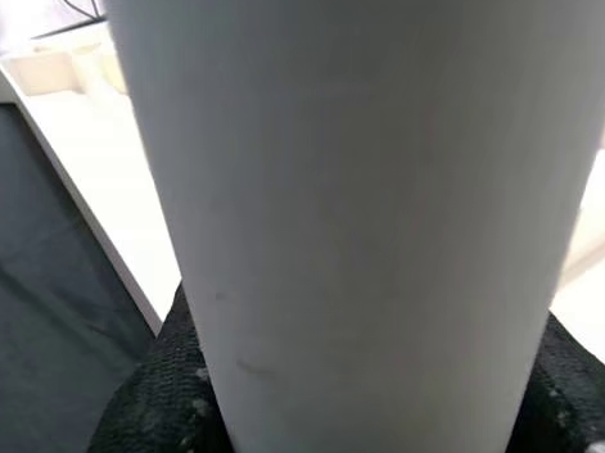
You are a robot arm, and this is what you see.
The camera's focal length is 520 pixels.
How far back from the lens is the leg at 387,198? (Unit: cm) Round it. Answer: 5
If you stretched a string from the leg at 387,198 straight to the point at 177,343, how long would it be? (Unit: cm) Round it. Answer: 4
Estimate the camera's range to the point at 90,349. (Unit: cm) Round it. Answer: 23
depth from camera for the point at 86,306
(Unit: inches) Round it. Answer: 10
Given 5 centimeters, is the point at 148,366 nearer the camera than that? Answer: no
